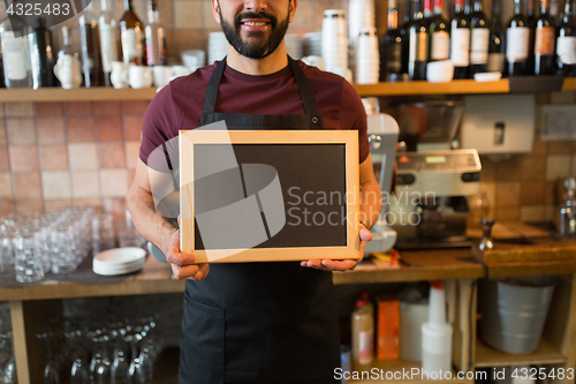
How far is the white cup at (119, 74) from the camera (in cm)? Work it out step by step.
Endpoints: (119, 61), (119, 88)
Actual span ≈ 11.3 cm
Span in the image = 88 − 61 = 27 px
Focal length ≈ 430 px
Depth = focal length × actual span ÷ span in the image = 430 × 11.3 ÷ 27 = 180.0 cm
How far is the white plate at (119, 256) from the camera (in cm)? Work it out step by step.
Endpoints: (93, 258), (145, 253)
Actual span ≈ 22.6 cm
Span in the image = √((145 − 93)² + (258 − 253)²) = 52 px
Depth = focal length × actual span ÷ span in the image = 430 × 22.6 ÷ 52 = 186.9 cm
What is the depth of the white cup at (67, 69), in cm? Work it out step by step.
Endpoints: (67, 54), (67, 89)
Actual span ≈ 14.3 cm
Span in the image = 89 − 54 = 35 px
Depth = focal length × actual span ÷ span in the image = 430 × 14.3 ÷ 35 = 175.7 cm
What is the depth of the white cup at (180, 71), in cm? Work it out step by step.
Endpoints: (171, 75), (191, 72)
Actual span ≈ 8.2 cm
Span in the image = √((191 − 171)² + (75 − 72)²) = 20 px
Depth = focal length × actual span ÷ span in the image = 430 × 8.2 ÷ 20 = 176.3 cm
